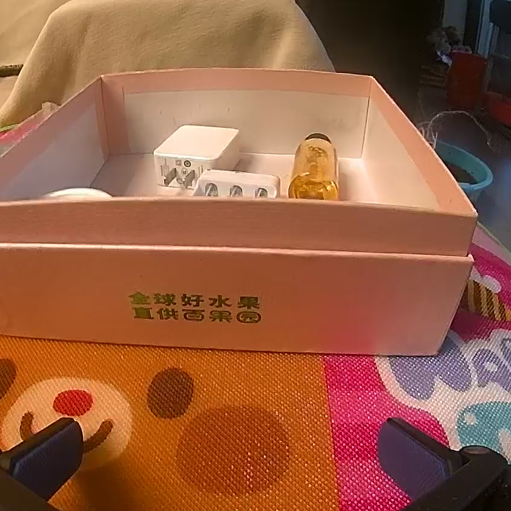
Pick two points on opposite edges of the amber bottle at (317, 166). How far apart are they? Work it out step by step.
Real span ≈ 2.5 cm
Edge pixels: (293, 166), (337, 166)
Span in pixels = 337 - 293 = 44 px
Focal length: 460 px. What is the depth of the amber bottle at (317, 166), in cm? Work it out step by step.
Depth = focal length * real span / span in pixels = 460 * 2.5 / 44 = 26.1 cm
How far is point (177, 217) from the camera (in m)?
0.140
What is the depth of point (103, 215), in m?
0.141
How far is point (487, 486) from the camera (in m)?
0.069
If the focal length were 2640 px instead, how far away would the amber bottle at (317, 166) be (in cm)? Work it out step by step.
Depth = focal length * real span / span in pixels = 2640 * 2.5 / 44 = 150.0 cm
